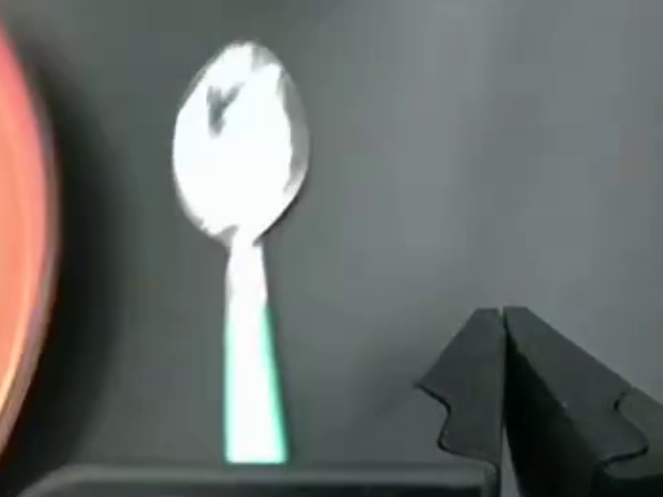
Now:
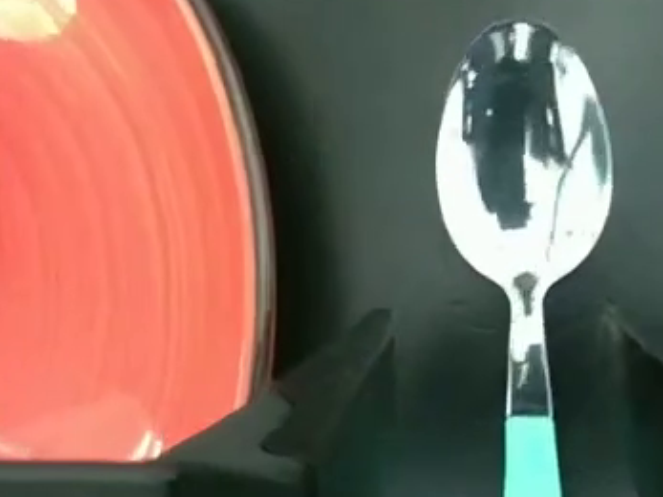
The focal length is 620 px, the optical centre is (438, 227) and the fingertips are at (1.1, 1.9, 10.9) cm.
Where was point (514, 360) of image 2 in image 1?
[230, 289]
